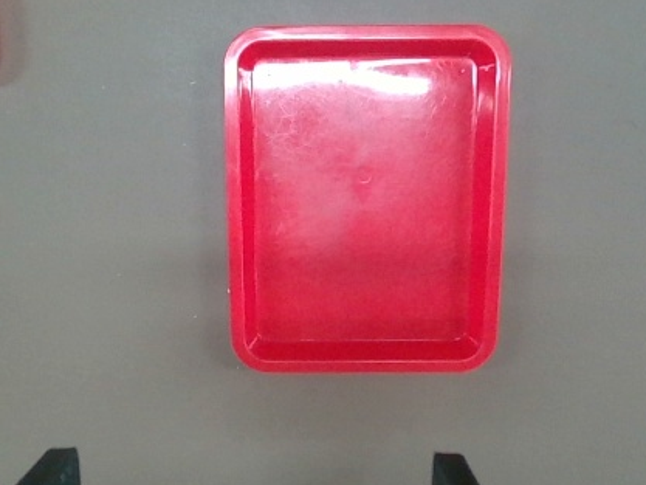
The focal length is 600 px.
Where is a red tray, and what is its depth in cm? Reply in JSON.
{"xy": [371, 352], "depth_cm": 60.9}
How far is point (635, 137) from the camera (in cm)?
58.3
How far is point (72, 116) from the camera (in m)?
0.591
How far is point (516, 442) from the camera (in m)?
0.643
